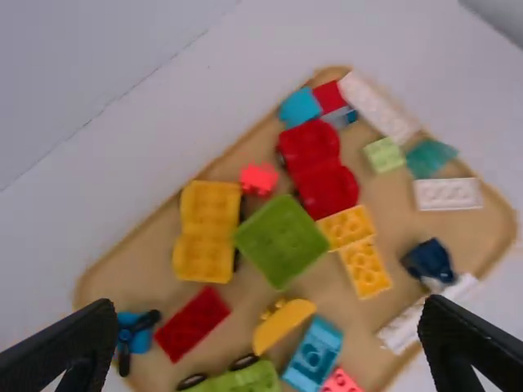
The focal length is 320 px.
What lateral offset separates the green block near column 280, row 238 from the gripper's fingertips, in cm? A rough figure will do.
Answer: 1 centimeter to the right.
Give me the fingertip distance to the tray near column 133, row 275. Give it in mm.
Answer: 264 millimeters.
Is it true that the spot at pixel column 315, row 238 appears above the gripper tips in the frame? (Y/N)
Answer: Y.
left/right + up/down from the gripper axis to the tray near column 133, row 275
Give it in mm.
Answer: It's 135 millimeters to the left and 136 millimeters down in the gripper's frame.
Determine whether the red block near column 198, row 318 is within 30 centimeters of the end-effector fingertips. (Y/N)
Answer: Y.
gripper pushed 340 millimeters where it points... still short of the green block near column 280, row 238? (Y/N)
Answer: N.
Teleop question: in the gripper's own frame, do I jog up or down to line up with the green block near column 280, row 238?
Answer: Move down.
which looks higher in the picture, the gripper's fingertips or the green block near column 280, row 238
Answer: The green block near column 280, row 238 is higher in the picture.
